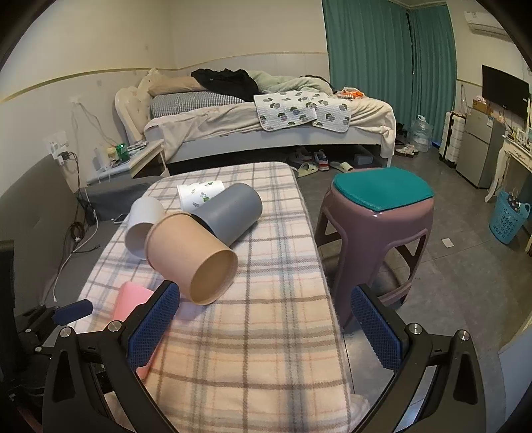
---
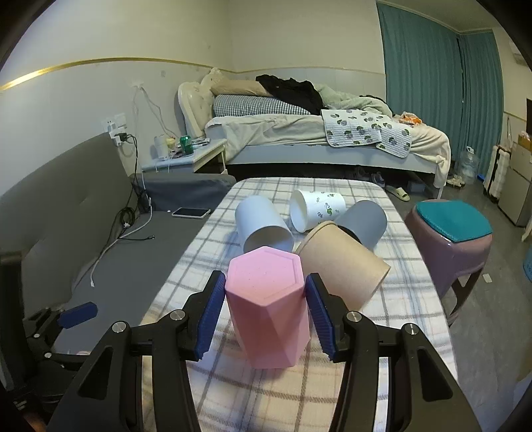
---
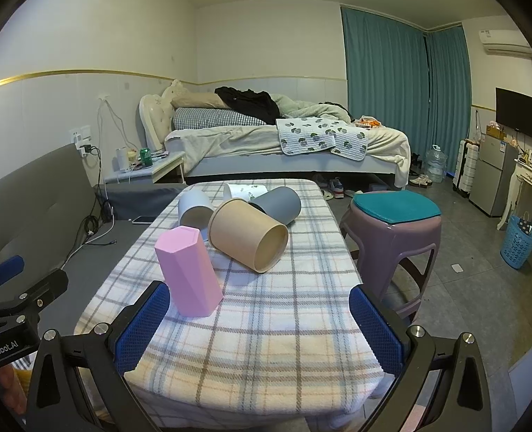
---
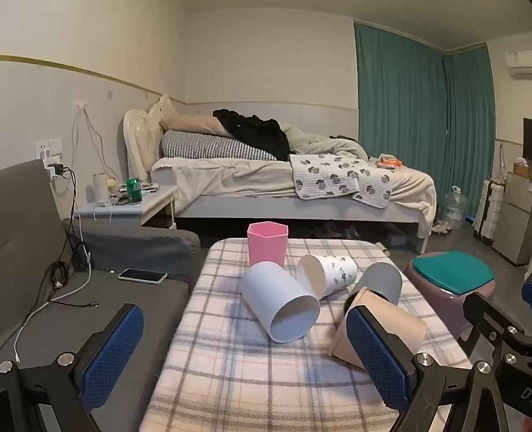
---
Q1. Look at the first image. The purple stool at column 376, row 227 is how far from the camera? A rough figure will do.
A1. The purple stool at column 376, row 227 sits about 41cm away.

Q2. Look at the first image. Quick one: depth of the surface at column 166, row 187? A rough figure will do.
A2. Roughly 50cm from the viewpoint.

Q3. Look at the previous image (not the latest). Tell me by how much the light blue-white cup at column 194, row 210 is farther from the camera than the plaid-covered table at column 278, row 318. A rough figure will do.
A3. About 14cm further away.

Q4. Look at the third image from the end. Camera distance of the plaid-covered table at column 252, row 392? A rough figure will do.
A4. It's 15cm away.

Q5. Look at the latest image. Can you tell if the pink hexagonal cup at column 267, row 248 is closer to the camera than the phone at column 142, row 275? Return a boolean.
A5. true

